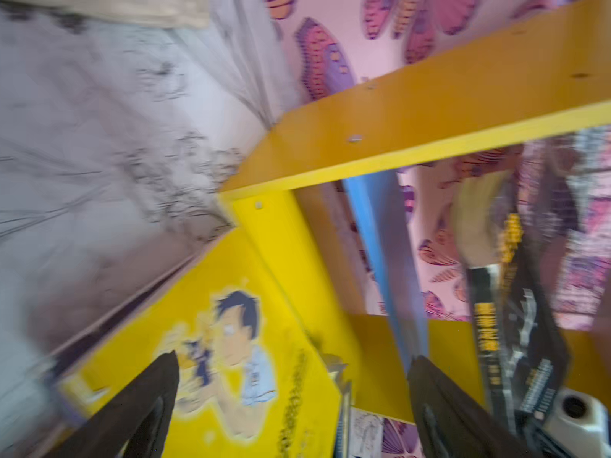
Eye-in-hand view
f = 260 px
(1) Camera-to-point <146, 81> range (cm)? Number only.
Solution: 19.8
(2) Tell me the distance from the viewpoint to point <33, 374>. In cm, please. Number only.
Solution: 13.0
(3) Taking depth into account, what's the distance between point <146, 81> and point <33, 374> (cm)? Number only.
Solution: 19.7
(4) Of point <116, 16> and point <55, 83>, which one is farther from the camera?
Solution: point <116, 16>
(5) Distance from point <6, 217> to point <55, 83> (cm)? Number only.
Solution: 8.1
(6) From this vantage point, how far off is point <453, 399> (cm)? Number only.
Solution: 7.5
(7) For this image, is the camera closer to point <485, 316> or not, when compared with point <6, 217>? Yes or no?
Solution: No
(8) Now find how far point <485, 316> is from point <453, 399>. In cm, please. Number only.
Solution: 12.1
